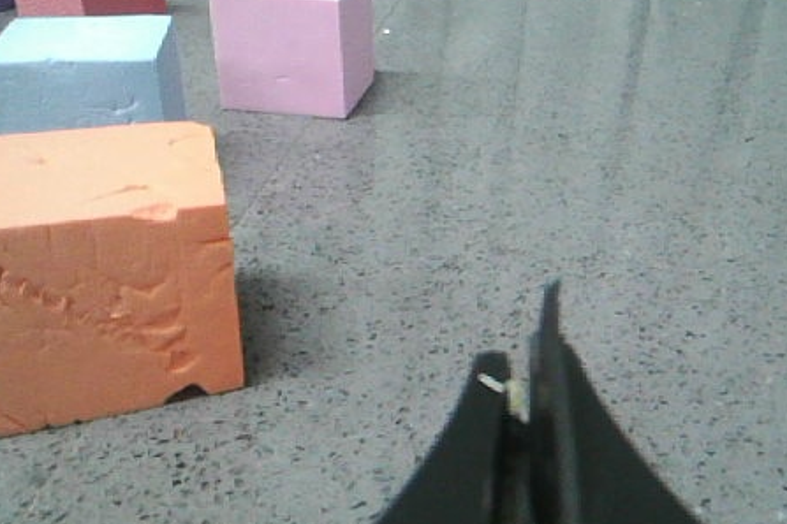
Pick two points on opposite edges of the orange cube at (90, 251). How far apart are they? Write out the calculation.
Actual size ≈ 8.2 cm
Edge pixels: (72, 130), (116, 413)
Size in the image = √((116 − 72)² + (413 − 130)²) = 286 px
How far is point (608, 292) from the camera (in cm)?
30.0
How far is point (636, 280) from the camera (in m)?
0.31
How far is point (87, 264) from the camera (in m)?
0.21
